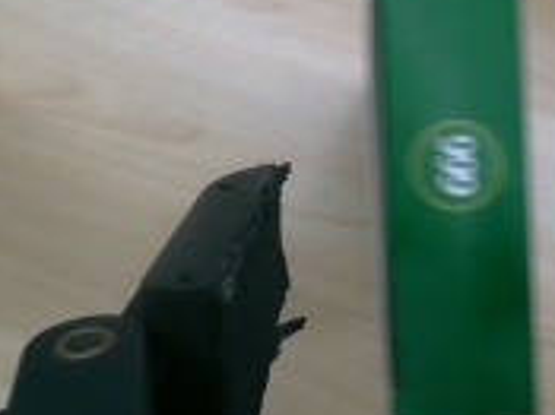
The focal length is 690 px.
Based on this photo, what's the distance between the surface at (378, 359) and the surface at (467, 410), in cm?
About 14.4cm, straight-line.
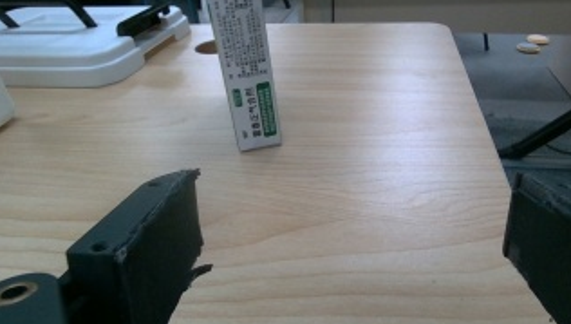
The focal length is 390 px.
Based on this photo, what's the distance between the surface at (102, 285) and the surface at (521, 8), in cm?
About 158.9cm, straight-line.
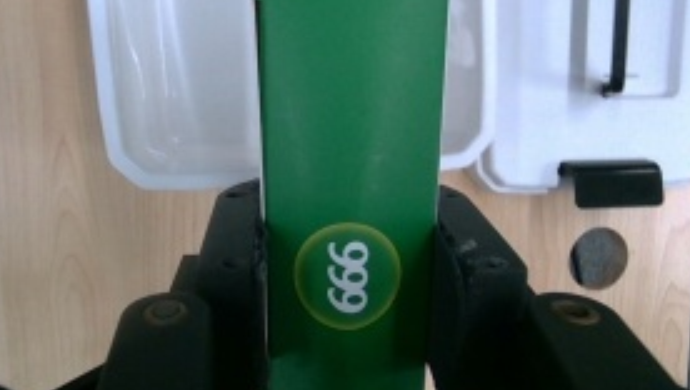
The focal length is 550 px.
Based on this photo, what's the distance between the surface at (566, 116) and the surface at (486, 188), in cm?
About 7.1cm, straight-line.
